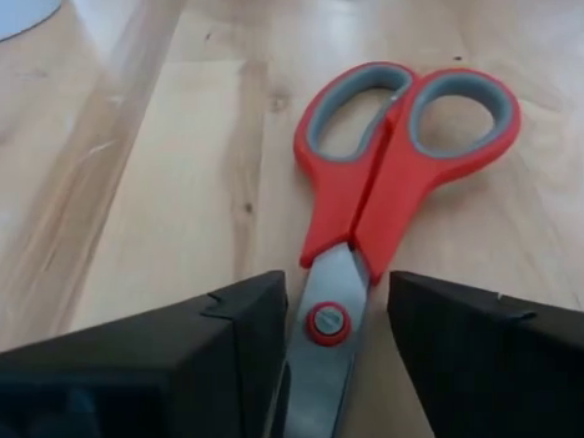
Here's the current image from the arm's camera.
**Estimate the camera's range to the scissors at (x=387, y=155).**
11.9 cm

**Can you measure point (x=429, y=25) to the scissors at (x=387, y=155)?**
10.8 cm

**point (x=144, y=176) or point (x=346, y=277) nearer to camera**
point (x=346, y=277)

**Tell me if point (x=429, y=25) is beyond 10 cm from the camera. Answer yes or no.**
yes

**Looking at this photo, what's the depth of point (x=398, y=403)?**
9.4 cm

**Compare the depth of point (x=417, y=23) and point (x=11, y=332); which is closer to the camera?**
point (x=11, y=332)

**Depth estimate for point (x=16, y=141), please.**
15.1 cm

